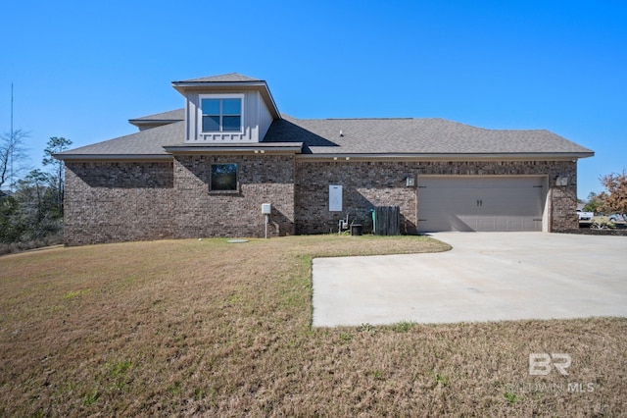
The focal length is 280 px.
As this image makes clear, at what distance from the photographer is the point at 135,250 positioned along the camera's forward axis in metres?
9.37

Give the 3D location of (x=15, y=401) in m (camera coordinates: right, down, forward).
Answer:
(-2.66, 1.72, 2.51)

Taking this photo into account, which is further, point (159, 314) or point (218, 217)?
point (218, 217)

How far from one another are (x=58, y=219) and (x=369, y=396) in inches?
1213

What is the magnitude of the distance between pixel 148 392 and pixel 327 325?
1906 mm

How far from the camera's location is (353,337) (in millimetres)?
3172

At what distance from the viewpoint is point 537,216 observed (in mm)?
13227

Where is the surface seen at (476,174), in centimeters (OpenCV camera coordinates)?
(757, -161, 1307)

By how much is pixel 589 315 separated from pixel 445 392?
8.92ft

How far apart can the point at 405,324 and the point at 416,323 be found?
0.50 ft

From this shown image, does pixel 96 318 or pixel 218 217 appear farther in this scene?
pixel 218 217

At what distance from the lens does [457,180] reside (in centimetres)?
1328

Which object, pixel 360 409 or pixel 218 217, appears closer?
pixel 360 409

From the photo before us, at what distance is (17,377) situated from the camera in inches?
111

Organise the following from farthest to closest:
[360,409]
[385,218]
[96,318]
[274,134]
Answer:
1. [274,134]
2. [385,218]
3. [96,318]
4. [360,409]

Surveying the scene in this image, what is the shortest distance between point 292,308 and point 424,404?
6.89 feet

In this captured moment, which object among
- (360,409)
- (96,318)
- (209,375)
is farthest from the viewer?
(96,318)

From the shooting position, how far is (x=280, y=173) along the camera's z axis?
12.3m

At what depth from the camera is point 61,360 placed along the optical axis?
3020 mm

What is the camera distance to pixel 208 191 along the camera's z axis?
1230 centimetres

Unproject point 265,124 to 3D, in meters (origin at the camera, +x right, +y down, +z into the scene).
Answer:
(-2.44, -4.26, 14.16)

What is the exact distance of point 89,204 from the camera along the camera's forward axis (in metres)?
12.9

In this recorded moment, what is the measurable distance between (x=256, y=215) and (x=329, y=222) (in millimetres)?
3348
